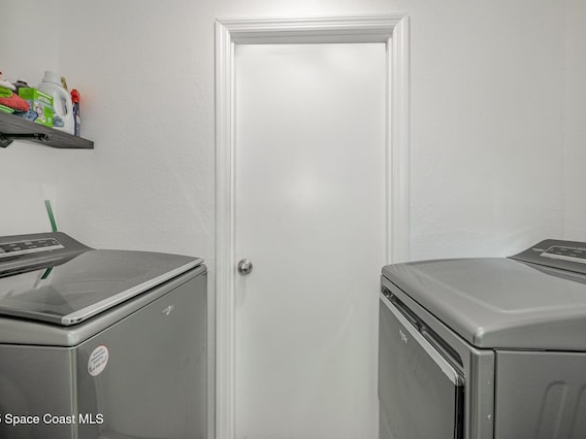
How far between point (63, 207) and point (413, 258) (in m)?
1.58

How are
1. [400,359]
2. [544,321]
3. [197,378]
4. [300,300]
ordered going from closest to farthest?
[544,321] < [400,359] < [197,378] < [300,300]

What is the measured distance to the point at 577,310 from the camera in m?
0.69

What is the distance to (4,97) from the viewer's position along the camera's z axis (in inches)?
42.6

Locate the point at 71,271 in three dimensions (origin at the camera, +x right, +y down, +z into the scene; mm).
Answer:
(-665, 157, 1055)

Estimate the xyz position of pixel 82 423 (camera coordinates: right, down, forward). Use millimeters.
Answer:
(-413, 399, 687)

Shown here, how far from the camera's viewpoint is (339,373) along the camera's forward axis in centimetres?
163

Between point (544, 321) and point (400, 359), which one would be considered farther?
point (400, 359)

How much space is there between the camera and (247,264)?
162 cm

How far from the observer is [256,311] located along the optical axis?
164cm

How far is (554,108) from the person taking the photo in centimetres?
147

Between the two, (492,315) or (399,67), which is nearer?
(492,315)

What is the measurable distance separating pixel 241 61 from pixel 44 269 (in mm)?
1158

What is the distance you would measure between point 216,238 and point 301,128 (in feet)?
2.07

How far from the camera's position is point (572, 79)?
145 centimetres

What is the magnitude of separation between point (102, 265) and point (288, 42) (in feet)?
3.96

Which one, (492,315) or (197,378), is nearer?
(492,315)

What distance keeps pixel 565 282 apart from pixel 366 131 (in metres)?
0.97

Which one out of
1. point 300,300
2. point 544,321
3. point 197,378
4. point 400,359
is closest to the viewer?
point 544,321

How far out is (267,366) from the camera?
5.41 feet

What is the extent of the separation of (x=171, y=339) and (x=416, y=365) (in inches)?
28.6

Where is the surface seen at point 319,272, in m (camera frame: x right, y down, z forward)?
(0.12, 0.25, 1.62)

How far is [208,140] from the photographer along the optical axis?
5.12 feet
